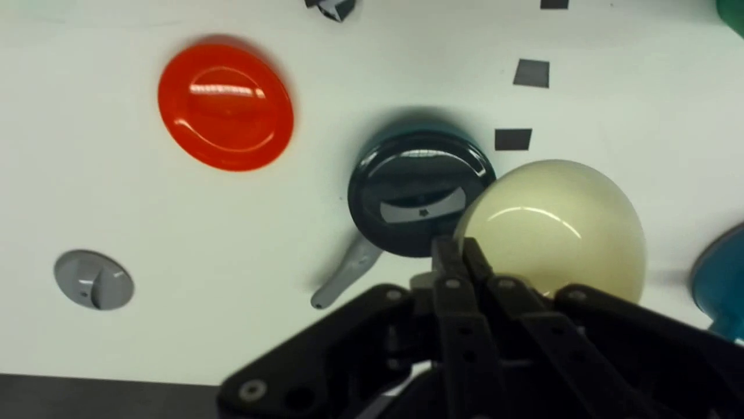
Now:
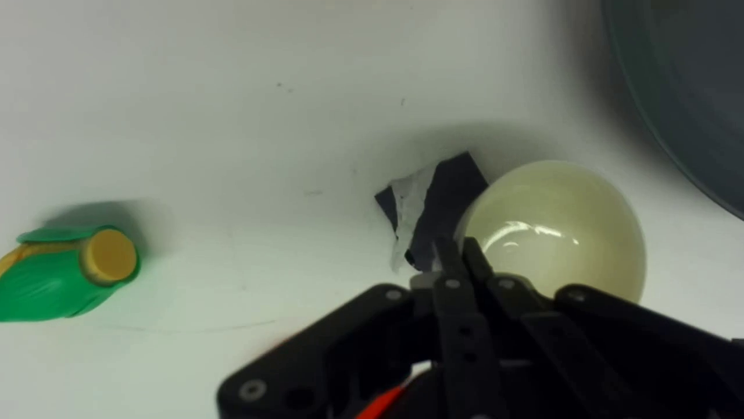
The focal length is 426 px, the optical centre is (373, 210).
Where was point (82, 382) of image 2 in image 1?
[18, 70]
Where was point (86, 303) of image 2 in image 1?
out of view
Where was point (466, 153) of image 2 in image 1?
out of view
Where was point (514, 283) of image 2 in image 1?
on the gripper
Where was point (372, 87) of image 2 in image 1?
out of view
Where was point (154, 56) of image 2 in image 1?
out of view
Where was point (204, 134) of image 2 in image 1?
out of view
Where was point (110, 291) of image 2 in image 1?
out of view
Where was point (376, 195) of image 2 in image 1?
out of view
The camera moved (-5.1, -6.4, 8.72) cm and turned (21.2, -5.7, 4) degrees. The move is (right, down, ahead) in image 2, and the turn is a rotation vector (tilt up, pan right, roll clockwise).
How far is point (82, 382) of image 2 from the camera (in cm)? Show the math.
Match in image 1: (18, 70)
Lens distortion: small
Without the rotation = (18, 70) rotated by (-21.2, 5.7, -4) degrees = (93, 257)
Parallax in y = 257 − 382 = -125 px
Pixels from centre = 257 − 210 = 47 px
Depth = (focal length × move down − pixels from centre × move ahead) / parallax = (426 × (-6.4) − 47 × 8.72) / (-125) = (-2726.4 − 409.84) / (-125) = -3136.24 / (-125) = 25.1 cm
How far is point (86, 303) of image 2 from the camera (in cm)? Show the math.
Match in image 1: out of view, so can't triangulate
Depth ≈ 20.6 cm
